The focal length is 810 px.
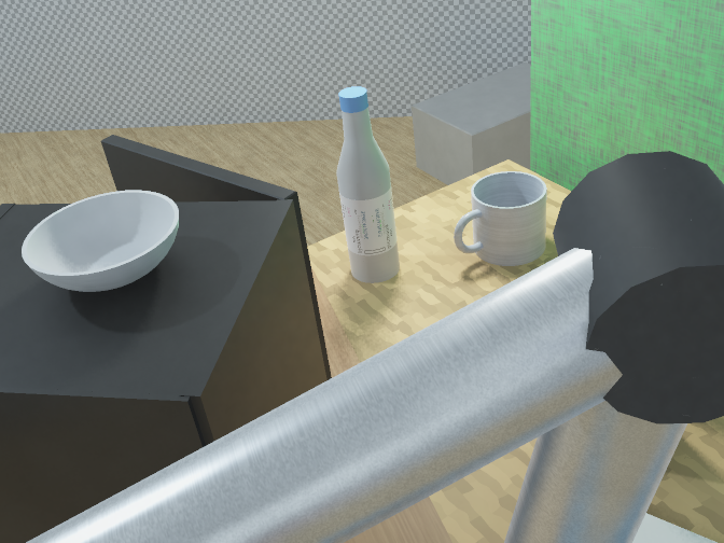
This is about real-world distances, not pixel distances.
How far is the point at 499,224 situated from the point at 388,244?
0.426 feet

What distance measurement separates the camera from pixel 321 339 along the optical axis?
0.669 meters

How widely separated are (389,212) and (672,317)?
685 mm

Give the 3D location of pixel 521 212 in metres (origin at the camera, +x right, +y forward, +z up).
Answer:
(0.182, 0.927, 0.067)

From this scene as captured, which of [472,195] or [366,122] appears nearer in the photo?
[366,122]

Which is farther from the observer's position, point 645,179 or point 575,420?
point 575,420

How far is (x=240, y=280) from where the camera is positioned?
1.653ft

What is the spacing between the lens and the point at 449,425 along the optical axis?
0.858ft

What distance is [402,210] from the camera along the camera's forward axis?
110.2 centimetres

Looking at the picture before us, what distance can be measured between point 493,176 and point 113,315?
607mm

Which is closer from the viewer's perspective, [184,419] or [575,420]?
[575,420]

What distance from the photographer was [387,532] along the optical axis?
0.678 metres

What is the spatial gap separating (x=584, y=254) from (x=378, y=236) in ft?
2.167

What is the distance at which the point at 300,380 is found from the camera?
601 mm

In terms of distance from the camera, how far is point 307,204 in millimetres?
2937

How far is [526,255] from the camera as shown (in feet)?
3.158

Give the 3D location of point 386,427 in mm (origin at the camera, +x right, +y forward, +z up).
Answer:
(8, 261, -50)
